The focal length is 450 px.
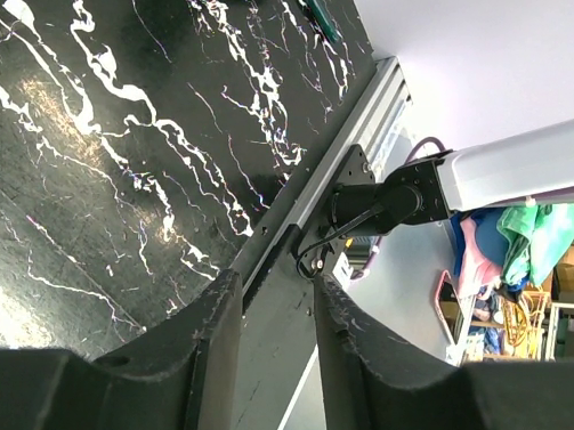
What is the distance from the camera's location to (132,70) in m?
0.345

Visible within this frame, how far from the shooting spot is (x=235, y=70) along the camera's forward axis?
43.4 centimetres

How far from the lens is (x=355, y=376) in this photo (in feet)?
0.212

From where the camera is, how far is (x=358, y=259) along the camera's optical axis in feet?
1.961

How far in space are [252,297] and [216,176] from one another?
125mm

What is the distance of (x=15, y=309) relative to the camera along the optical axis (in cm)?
27.4

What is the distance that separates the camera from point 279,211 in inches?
18.87

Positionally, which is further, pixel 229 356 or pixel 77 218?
pixel 77 218

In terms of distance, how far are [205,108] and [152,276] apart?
157mm

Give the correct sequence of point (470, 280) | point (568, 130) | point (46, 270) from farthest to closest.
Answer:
point (470, 280) > point (568, 130) > point (46, 270)

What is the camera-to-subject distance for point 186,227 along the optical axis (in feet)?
1.252

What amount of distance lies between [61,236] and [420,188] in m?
0.330

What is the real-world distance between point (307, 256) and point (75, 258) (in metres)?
0.256

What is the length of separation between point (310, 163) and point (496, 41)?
0.353 meters

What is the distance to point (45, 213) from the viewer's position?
290mm

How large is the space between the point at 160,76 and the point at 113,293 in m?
0.177

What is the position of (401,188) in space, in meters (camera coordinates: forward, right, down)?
(0.454, 0.116, -0.027)

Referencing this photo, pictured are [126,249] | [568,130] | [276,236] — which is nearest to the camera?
[126,249]

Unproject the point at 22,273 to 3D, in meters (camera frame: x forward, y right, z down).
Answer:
(0.278, -0.167, 0.037)

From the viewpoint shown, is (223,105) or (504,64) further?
(504,64)

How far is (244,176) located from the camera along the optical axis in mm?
440

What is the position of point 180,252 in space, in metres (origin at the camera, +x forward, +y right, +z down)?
(0.375, -0.090, 0.032)

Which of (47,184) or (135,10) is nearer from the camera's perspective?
(47,184)
